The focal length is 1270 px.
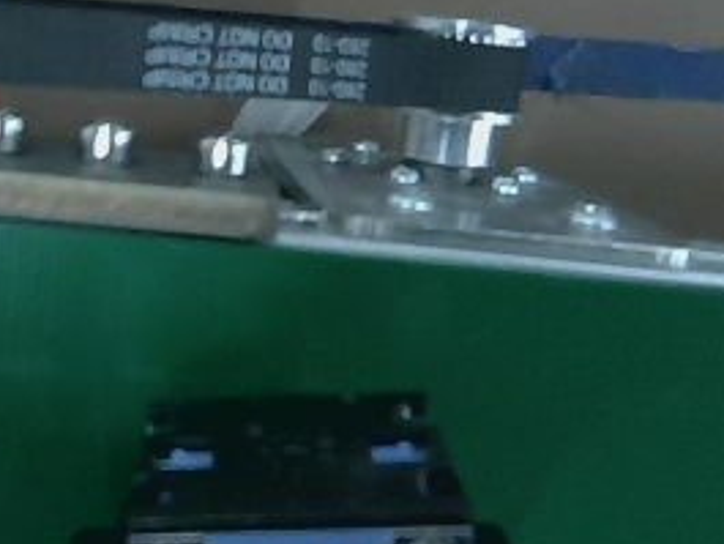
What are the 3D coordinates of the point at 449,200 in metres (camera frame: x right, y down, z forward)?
(0.012, -0.010, 0.178)

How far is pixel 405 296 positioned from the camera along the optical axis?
160 millimetres

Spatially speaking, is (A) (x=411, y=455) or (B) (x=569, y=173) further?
(B) (x=569, y=173)

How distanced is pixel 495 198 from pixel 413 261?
29 millimetres

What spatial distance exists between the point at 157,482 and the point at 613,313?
62mm

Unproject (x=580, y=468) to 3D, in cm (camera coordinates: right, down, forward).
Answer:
(2.7, 2.5, 17.1)

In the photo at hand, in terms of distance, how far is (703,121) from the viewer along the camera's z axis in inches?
9.50

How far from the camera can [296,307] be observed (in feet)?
0.515

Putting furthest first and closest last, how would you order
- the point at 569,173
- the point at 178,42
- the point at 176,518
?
the point at 569,173 > the point at 178,42 > the point at 176,518

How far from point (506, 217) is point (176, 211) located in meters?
0.047

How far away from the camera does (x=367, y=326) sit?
0.160 metres

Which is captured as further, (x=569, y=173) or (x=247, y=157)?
(x=569, y=173)

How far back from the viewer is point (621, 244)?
16.8 centimetres

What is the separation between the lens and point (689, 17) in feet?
0.772

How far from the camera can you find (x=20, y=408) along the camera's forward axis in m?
0.153

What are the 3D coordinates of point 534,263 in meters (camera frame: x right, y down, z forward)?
(0.021, -0.001, 0.164)

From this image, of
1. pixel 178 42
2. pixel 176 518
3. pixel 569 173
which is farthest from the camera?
pixel 569 173

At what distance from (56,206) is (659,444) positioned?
3.29 inches

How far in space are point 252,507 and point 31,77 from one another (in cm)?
5.8

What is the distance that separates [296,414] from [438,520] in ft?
0.080

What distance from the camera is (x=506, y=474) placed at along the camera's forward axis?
16.9 centimetres

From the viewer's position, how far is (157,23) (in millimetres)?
158
